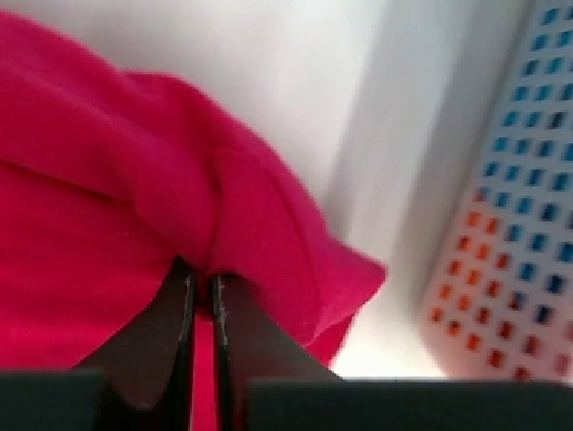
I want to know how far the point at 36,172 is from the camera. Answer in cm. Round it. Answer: 16 centimetres
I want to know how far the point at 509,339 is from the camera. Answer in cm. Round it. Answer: 21 centimetres
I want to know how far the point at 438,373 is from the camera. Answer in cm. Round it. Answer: 29 centimetres
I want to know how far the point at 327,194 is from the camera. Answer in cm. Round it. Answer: 24 centimetres
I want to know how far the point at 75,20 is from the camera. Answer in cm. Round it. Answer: 18 centimetres
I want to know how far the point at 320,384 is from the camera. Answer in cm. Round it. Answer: 3 centimetres
